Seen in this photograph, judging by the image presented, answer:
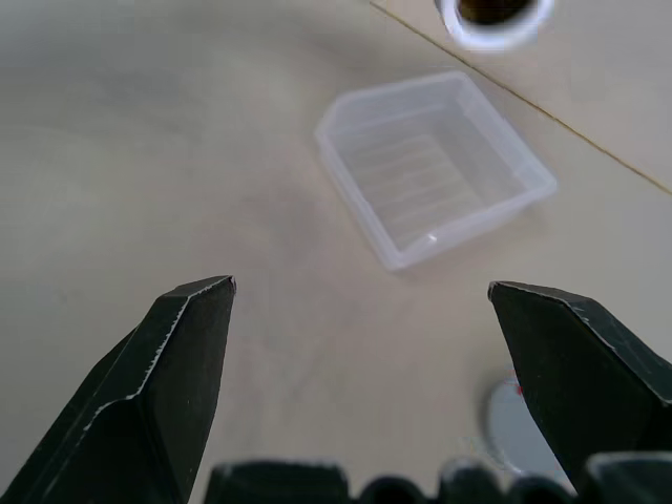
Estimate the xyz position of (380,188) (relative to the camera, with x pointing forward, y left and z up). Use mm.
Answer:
(260, -31, 40)

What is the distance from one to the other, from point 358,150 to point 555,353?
215 millimetres

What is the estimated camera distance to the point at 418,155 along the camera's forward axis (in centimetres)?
28.1

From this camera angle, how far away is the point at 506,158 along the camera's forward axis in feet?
0.884

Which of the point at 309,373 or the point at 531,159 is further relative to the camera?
the point at 531,159

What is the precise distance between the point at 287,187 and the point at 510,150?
0.144 meters

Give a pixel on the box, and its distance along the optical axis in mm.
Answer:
[437,183], 272 mm

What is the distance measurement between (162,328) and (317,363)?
14.1 centimetres

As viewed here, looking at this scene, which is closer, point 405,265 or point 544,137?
point 405,265

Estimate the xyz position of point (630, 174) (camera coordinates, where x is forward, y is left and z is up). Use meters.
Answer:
(0.315, -0.229, 0.060)

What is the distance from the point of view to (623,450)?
0.063 m

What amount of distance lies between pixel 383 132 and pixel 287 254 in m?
0.116

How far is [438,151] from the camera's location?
28.6cm

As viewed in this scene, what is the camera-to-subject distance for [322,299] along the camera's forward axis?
21.7 centimetres

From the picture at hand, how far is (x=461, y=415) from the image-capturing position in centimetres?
20.1

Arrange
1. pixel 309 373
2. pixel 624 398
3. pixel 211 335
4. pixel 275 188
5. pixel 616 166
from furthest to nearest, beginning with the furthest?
1. pixel 616 166
2. pixel 275 188
3. pixel 309 373
4. pixel 211 335
5. pixel 624 398

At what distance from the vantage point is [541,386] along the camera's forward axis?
0.081m

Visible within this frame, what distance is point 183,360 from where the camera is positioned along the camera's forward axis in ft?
0.228
